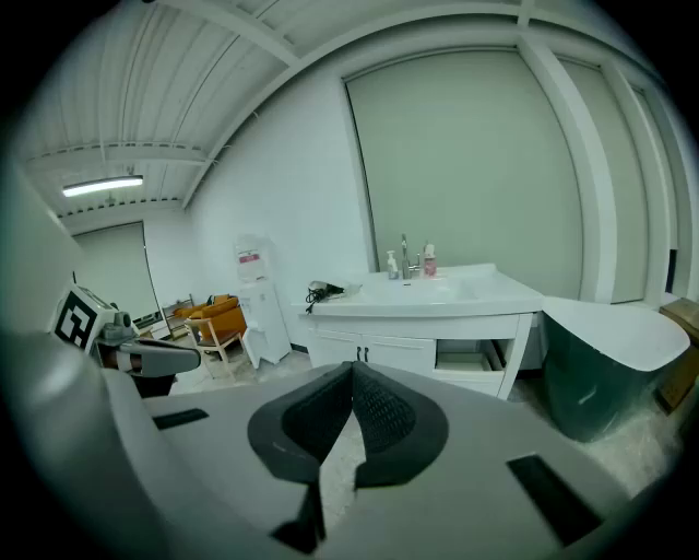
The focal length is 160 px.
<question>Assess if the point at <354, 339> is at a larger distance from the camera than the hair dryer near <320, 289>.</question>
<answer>no</answer>
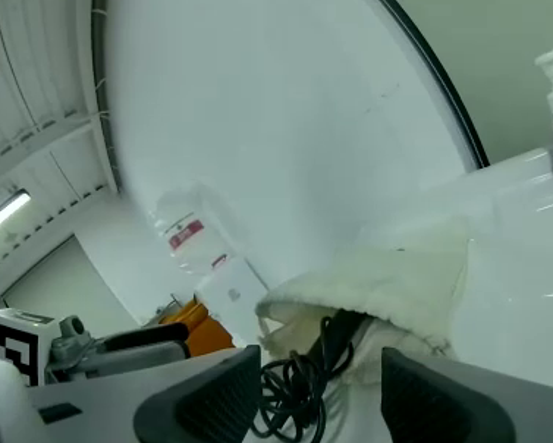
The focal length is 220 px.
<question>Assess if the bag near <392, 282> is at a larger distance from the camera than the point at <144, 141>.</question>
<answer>no</answer>
